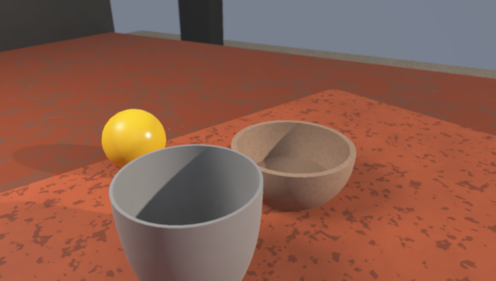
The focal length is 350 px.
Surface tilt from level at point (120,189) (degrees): 89
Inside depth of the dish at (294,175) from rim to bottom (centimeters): 3
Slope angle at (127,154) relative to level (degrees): 89
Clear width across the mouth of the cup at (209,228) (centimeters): 8
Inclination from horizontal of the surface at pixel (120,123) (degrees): 36
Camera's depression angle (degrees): 26
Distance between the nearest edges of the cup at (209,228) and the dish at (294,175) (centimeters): 3
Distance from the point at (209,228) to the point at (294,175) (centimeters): 11
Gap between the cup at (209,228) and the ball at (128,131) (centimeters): 8
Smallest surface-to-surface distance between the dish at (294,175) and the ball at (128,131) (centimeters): 7
